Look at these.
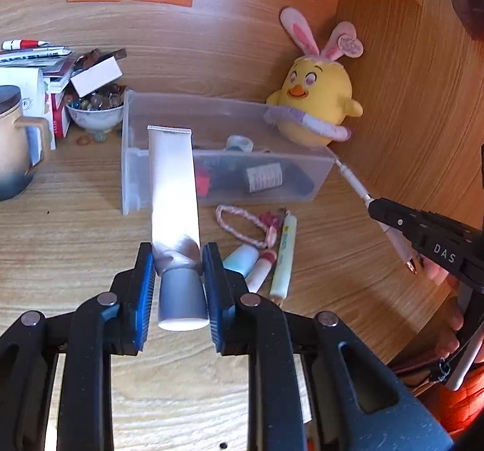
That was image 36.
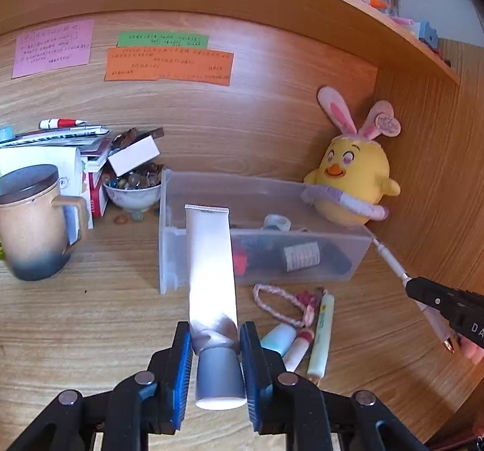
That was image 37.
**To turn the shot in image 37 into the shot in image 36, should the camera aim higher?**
no

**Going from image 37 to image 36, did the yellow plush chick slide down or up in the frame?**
up

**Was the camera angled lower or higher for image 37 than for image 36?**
higher

